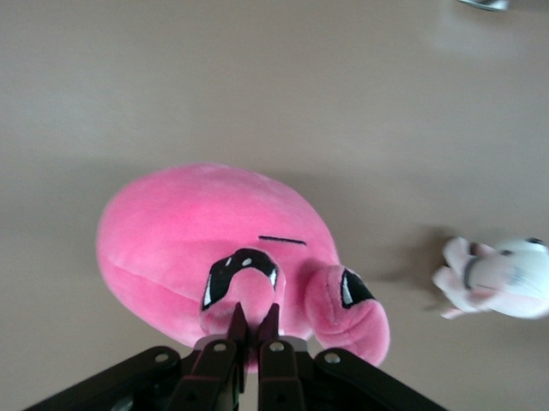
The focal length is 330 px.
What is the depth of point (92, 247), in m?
0.478
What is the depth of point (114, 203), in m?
0.218
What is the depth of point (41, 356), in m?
0.495
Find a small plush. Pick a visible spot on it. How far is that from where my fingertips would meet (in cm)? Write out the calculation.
Where the fingertips would meet: at (256, 334), depth ≈ 16.4 cm
Small plush: at (199, 239), depth ≈ 19.9 cm
Ahead = object depth − fingertip depth = 19.9 − 16.4 = 3.5 cm
Right of the fingertips ≈ -3.6 cm
Down from the fingertips ≈ -4.4 cm
Straight-line distance = √(ahead² + right² + down²) = √(3.5² + (-3.6)² + (-4.4)²) = 6.7 cm
